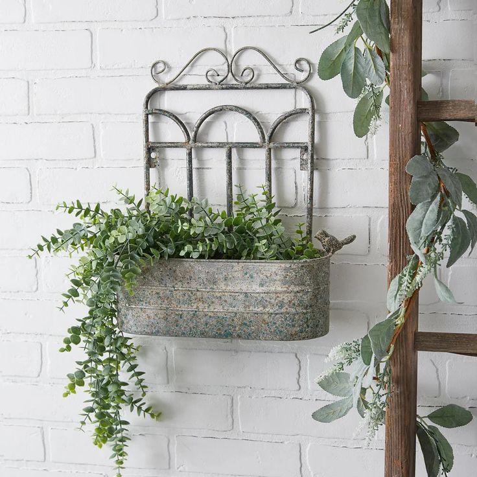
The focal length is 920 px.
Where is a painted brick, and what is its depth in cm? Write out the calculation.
Pixel: (147, 46)
Endpoints: (98, 50), (225, 38)
Size in pixels = sqrt((225 - 98)^2 + (50 - 38)^2) = 128 px
Real size ≈ 21.1 cm
Distance from the camera = focal length * real size / size in pixels = 920 * 21.1 / 128 = 151.7 cm
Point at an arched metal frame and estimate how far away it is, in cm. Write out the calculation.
Pixel: (230, 145)
Endpoints: (143, 109), (314, 135)
Size in pixels = sqrt((314 - 143)^2 + (135 - 109)^2) = 173 px
Real size ≈ 28.2 cm
Distance from the camera = focal length * real size / size in pixels = 920 * 28.2 / 173 = 150.0 cm
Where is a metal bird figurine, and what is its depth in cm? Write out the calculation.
Pixel: (332, 242)
Endpoints: (315, 236), (352, 241)
Size in pixels = sqrt((352 - 315)^2 + (241 - 236)^2) = 37 px
Real size ≈ 5.9 cm
Distance from the camera = focal length * real size / size in pixels = 920 * 5.9 / 37 = 146.7 cm
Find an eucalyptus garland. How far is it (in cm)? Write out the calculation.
Pixel: (123, 265)
Endpoints: (63, 395), (240, 187)
Size in pixels = sqrt((240 - 63)^2 + (395 - 187)^2) = 273 px
Real size ≈ 42.6 cm
Distance from the camera = focal length * real size / size in pixels = 920 * 42.6 / 273 = 143.6 cm
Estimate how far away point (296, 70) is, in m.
1.484
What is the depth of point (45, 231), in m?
1.582
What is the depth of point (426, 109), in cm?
128.8
